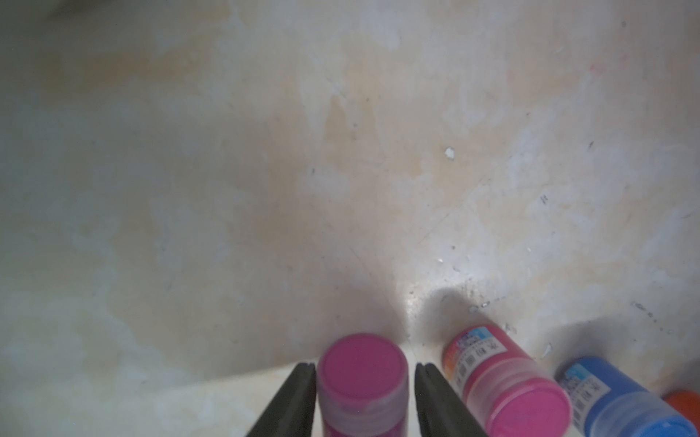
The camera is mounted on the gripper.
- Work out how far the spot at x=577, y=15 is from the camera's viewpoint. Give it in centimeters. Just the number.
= 8.4
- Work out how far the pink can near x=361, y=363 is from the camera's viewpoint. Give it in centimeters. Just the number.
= 9.0
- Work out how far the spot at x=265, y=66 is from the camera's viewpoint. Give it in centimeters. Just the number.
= 7.7
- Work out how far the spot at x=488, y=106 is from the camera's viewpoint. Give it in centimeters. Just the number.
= 8.7
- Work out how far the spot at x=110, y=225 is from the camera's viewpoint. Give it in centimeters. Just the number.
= 8.2
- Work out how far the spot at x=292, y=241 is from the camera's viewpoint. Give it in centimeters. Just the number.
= 9.0
